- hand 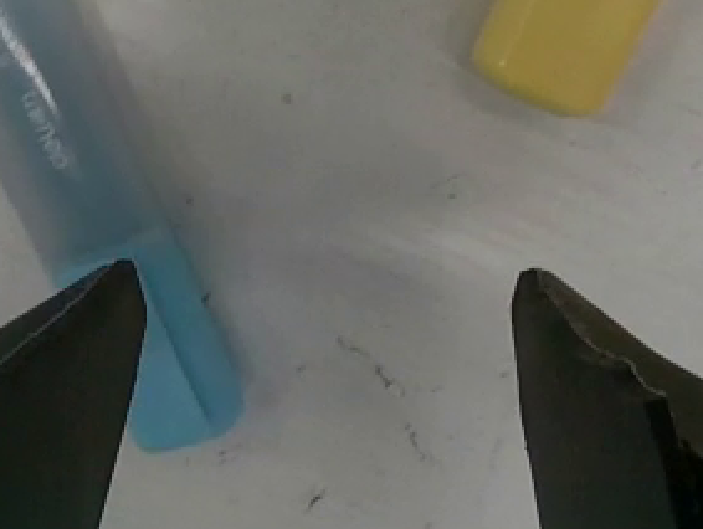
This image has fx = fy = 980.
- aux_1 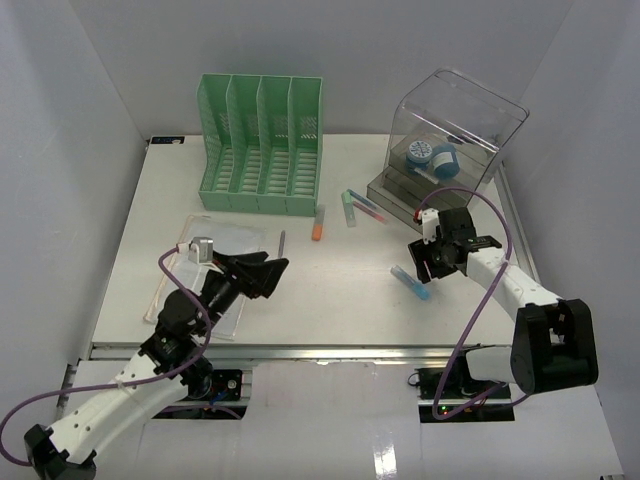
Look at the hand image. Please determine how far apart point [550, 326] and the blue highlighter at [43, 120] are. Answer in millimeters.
Just about 90 mm.
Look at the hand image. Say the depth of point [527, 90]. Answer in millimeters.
Depth: 154 mm.
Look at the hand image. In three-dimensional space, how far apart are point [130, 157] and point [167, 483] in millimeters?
approx 77 mm
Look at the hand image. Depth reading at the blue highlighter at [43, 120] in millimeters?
It's 160 mm away.
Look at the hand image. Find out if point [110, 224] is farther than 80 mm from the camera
yes
